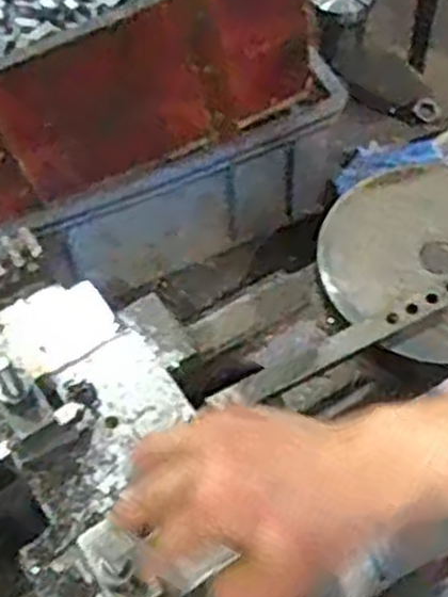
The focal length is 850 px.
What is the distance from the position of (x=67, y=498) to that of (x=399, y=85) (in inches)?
25.55

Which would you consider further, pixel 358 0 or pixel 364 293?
pixel 358 0

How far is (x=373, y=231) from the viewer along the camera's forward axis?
27.28 inches

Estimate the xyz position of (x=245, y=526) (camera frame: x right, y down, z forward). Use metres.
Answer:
(0.009, 0.091, 0.331)

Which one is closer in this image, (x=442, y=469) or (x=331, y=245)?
(x=442, y=469)

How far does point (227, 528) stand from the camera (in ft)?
1.086

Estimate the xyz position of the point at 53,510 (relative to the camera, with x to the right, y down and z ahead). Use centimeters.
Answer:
(-10.4, 13.0, 51.3)

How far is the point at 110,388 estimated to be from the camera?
22.02 inches

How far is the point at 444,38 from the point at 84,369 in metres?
1.746

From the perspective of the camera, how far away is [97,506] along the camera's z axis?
512 millimetres

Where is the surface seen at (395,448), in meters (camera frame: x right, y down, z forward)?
(0.073, 0.064, 0.354)

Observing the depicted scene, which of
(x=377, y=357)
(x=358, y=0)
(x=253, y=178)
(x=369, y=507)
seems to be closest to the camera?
(x=369, y=507)

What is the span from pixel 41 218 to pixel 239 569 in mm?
454

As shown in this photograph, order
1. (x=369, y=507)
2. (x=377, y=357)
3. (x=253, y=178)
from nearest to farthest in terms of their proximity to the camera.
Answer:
(x=369, y=507), (x=377, y=357), (x=253, y=178)

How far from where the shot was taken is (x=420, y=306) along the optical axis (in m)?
0.637

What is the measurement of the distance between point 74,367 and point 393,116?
1.762 ft

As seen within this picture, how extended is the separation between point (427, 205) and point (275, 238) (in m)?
0.189

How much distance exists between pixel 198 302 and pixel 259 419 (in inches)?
19.35

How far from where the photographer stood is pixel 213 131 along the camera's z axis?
0.749 metres

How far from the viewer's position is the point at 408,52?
6.752 feet

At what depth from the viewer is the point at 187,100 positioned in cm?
73.6

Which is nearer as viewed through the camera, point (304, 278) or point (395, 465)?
point (395, 465)

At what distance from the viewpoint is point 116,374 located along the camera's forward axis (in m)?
0.566
